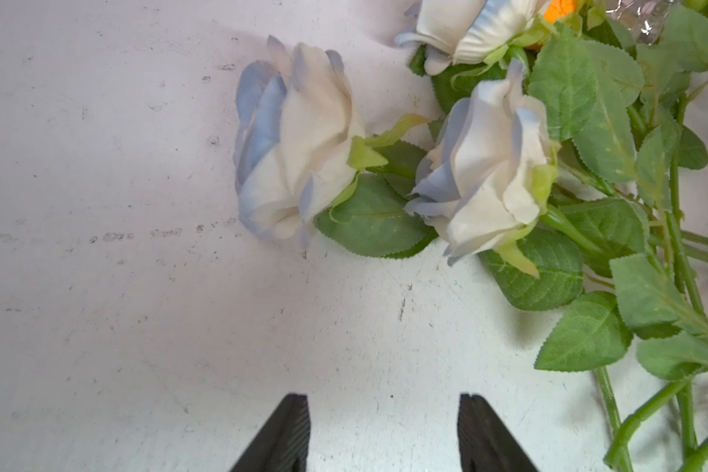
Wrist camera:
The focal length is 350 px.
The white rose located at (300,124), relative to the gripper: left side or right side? From what I can see, left.
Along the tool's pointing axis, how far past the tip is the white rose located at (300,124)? Approximately 5.8 cm.
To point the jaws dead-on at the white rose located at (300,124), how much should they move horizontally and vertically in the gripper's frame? Move the gripper 2.7 cm to the left and 6.0 cm up.
